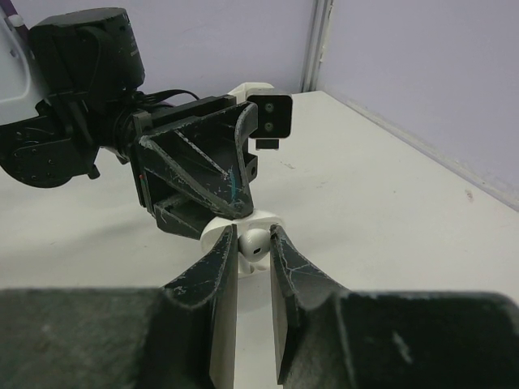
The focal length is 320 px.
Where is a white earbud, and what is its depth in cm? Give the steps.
Location: (255, 241)
Edge pixels: (254, 228), (254, 262)
Apparent size = 262 - 228 = 34 px
Actual size ~ 1.6 cm
Distance from the camera = focal length * actual size / apparent size = 320 * 1.6 / 34 = 15.1 cm
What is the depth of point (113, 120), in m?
0.256
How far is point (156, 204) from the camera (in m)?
0.209
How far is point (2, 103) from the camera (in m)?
0.223
